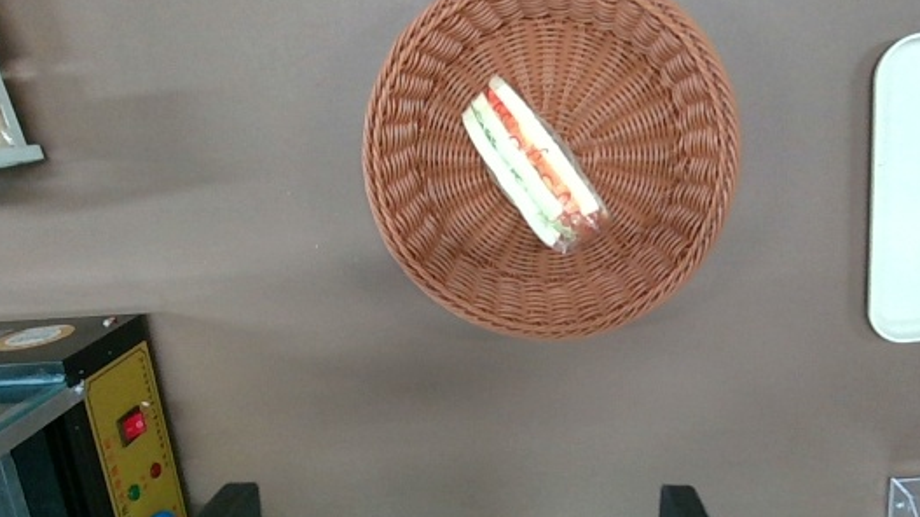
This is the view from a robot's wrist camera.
For my lab report, what is the width of the sandwich, in mm?
=> Side to side, the width of the sandwich is about 52 mm.
How far is the sandwich from where the picture was taken, in mm?
=> By my estimate, the sandwich is 494 mm from the camera.
